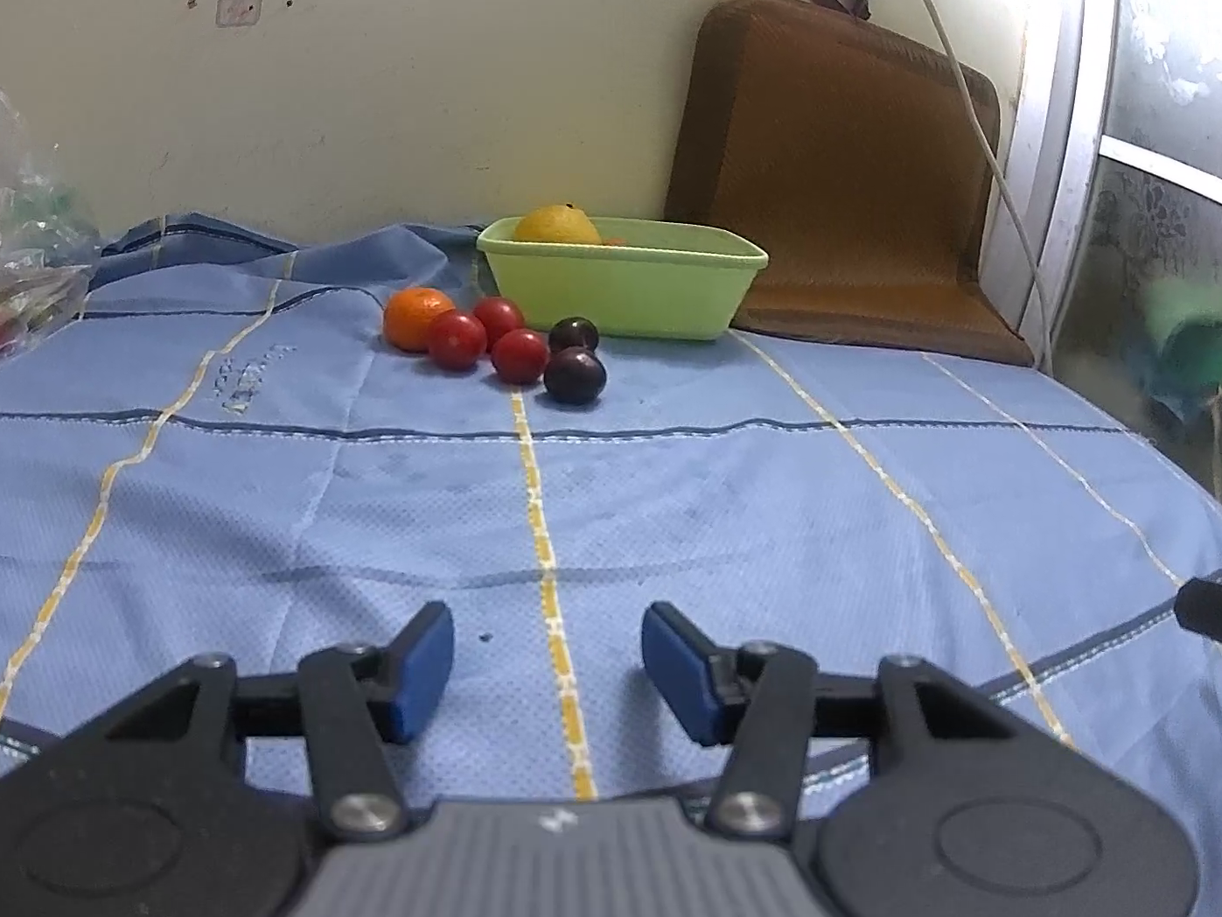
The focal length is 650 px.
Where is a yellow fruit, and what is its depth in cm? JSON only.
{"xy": [553, 222], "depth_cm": 43.0}
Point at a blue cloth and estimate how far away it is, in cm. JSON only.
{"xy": [320, 483], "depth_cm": 21.8}
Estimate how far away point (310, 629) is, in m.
0.161
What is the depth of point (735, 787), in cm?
6.4
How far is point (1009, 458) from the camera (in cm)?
29.4
